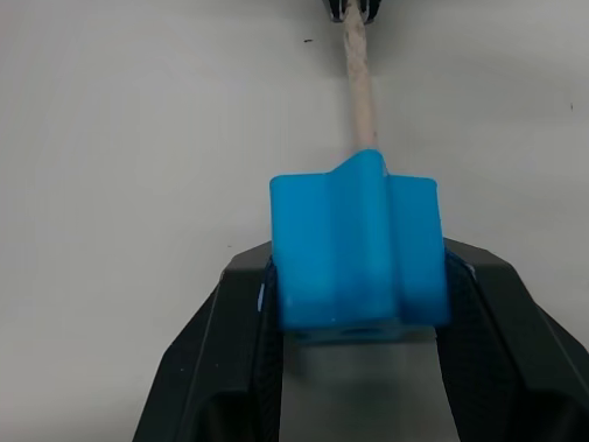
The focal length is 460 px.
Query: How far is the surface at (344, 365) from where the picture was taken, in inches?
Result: Somewhere near 3.6 inches.
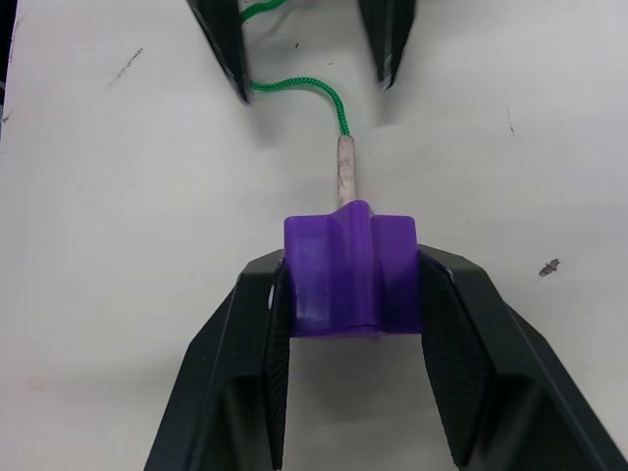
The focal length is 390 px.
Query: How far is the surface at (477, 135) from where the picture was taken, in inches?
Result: Somewhere near 4.9 inches.
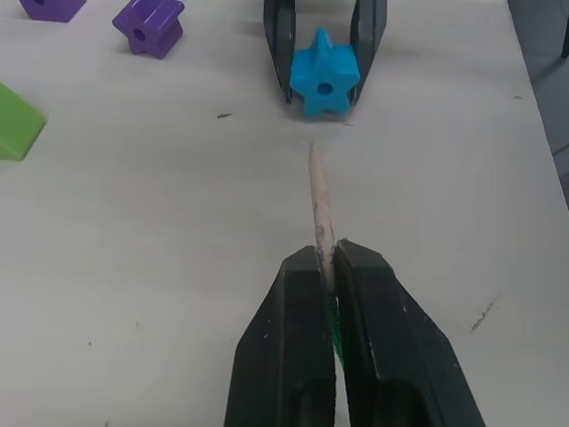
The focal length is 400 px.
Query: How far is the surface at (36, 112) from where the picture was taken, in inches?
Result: Somewhere near 8.1 inches.
